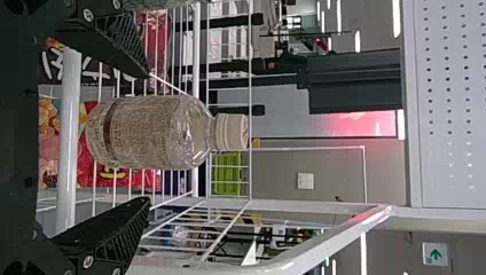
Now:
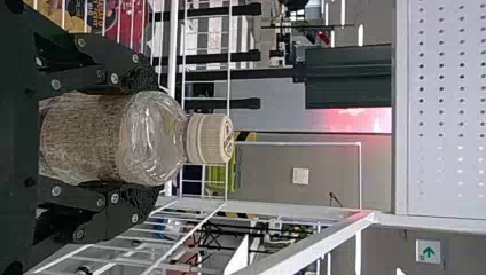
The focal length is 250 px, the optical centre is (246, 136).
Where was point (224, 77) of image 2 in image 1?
[227, 85]
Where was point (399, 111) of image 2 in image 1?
[410, 111]
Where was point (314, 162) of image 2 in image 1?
[318, 166]
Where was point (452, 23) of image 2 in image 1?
[455, 29]
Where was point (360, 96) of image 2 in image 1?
[362, 100]
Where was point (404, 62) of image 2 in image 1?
[412, 66]
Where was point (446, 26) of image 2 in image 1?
[450, 33]
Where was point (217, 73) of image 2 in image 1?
[219, 82]
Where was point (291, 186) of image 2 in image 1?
[297, 190]
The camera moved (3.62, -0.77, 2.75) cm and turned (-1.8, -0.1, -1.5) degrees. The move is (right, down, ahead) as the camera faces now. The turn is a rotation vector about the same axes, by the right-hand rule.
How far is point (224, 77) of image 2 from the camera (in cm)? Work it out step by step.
Same point in image 1: (227, 85)
Lens distortion: small
With the camera's turn undone = (227, 85) rotated by (1.8, 0.1, 1.5) degrees = (229, 76)
Shift in x = 229 - 224 = 5 px, too small to triangulate
Estimated depth ~ 135.9 cm
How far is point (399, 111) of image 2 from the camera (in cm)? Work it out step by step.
Same point in image 1: (410, 111)
Lens distortion: small
With the camera's turn undone = (410, 111) rotated by (1.8, 0.1, 1.5) degrees = (412, 107)
Shift in x = 412 - 399 = 13 px
Pixels from centre = 412 - 246 = 166 px
Depth = (focal length * move right - pixels from centre * move ahead) / shift = (250 * 3.62 - 166 * 2.75) / 13 = (905 - 456.5) / 13 = 448.5 / 13 = 34.5 cm
